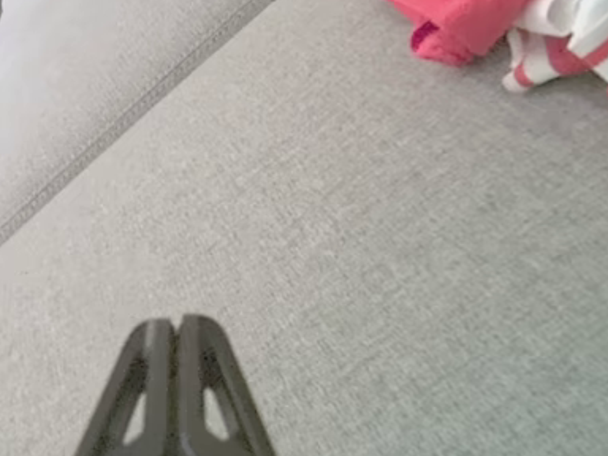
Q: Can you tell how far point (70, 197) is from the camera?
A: approx. 42 cm
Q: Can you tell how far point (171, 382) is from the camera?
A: approx. 9 cm
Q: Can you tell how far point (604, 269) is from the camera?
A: approx. 19 cm
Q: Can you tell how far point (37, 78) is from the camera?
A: approx. 73 cm
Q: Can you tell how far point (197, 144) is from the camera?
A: approx. 35 cm
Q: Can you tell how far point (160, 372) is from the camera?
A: approx. 9 cm
